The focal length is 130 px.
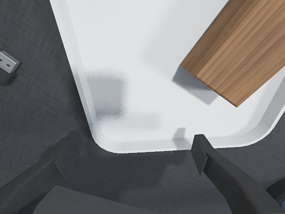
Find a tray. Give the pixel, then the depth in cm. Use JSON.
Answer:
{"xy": [147, 73], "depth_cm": 11.4}

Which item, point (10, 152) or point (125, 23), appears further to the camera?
point (10, 152)

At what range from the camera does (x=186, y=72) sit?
0.375ft

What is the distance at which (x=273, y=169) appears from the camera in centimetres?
20.5

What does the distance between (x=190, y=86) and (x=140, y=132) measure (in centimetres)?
7.4

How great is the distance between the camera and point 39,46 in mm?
104

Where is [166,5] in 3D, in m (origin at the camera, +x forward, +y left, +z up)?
(0.089, -0.017, 0.071)

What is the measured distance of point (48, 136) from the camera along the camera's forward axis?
6.02 inches

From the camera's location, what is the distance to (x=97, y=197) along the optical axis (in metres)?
1.98

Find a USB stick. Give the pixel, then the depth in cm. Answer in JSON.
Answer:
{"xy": [2, 68], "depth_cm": 10.6}

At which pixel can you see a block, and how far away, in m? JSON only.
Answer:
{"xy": [250, 40], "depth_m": 0.073}

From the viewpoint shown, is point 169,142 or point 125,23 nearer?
point 125,23

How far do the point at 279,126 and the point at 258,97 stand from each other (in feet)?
0.22

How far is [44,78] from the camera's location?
4.63 inches

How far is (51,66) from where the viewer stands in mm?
112

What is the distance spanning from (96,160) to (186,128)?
0.408ft

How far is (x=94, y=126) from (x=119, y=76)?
0.05m

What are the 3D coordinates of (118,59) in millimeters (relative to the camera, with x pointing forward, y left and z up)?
(107, 20, 39)

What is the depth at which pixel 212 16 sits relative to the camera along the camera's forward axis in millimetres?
93
